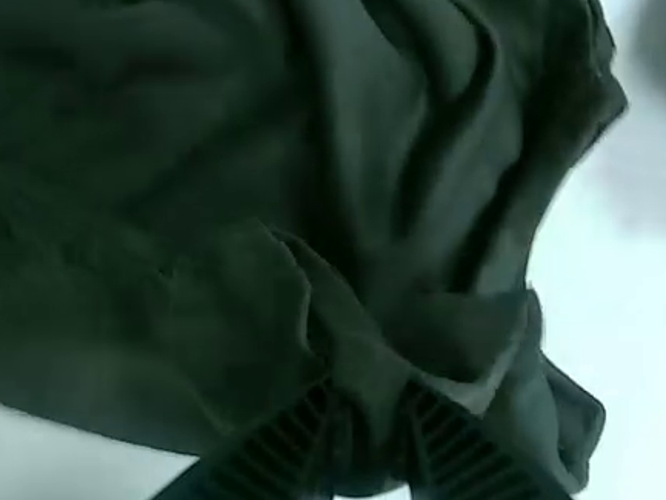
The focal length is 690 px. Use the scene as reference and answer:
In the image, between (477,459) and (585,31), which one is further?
(585,31)

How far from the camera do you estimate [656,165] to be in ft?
0.72

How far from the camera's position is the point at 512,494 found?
0.309 ft

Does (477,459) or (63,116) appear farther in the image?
(63,116)

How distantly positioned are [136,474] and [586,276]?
0.527 ft

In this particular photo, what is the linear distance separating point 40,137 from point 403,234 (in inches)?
4.26

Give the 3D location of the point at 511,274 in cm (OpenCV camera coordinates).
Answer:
(5.2, 0.7, 20.0)

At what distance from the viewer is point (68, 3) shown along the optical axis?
21.1cm

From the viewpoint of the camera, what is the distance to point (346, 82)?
200mm

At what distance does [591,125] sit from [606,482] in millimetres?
118

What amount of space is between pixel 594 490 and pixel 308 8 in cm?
17.6

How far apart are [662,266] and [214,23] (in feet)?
0.52

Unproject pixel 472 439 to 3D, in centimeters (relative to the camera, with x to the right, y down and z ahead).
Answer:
(2.2, 3.0, 10.8)

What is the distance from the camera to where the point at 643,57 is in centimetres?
21.9

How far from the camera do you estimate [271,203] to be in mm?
208

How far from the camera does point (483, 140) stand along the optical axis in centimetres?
20.2

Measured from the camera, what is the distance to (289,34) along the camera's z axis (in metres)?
0.21

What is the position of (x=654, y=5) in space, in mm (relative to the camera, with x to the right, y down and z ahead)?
(103, -79, 219)

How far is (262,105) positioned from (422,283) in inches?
2.75

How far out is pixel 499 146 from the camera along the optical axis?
20.3 centimetres
